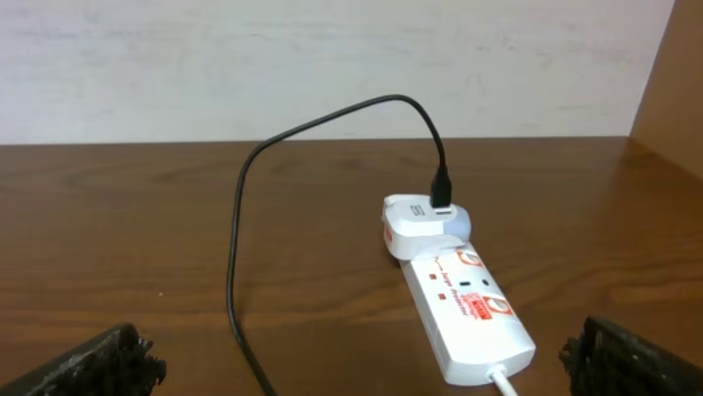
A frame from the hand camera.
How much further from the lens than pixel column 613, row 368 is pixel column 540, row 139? The gap is 59.6 cm.
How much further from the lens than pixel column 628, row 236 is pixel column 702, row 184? The gap is 11.3 cm.
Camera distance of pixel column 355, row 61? Roughly 58.7 cm.
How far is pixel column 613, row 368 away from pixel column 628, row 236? About 43.9 cm.
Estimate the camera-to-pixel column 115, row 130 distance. The camera is 58.4 cm from pixel column 115, row 130.
